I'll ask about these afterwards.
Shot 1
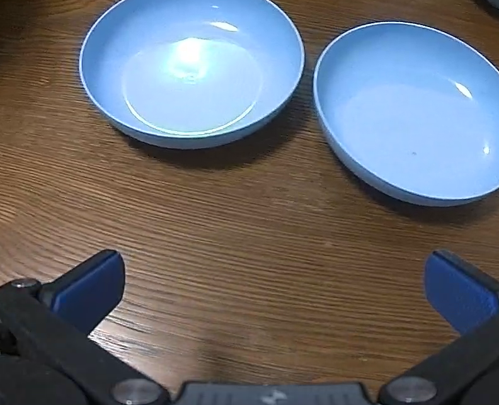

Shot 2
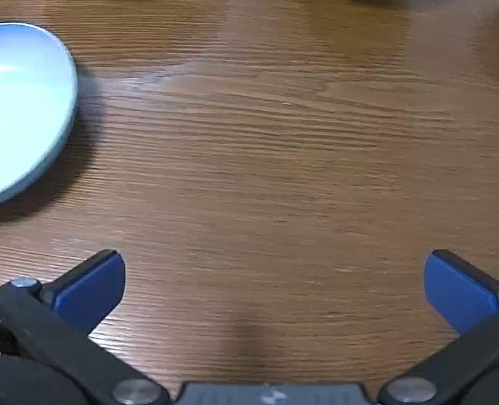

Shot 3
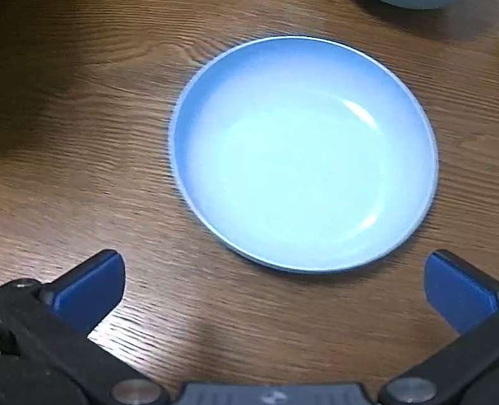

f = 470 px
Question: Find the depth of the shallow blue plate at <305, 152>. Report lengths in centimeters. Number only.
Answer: 26.8

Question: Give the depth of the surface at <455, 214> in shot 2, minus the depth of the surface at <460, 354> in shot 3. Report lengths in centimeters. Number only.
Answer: 20.2

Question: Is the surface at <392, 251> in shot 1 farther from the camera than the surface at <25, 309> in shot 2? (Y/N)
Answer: Y

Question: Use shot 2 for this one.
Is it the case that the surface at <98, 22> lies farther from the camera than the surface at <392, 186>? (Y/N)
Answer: Y

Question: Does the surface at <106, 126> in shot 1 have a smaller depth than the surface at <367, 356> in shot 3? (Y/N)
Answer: N

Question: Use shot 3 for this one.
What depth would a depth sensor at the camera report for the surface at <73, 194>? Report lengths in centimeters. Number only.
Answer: 25.6

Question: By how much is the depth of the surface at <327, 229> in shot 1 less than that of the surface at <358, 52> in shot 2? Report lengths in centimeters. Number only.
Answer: 6.1

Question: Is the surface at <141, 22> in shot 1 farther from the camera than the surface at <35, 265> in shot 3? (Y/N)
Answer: Y

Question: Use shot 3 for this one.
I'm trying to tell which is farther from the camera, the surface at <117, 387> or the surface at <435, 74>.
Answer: surface at <435, 74>

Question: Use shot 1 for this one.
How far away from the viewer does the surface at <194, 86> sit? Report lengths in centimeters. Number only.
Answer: 30.0

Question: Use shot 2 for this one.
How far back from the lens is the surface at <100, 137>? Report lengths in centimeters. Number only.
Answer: 29.0

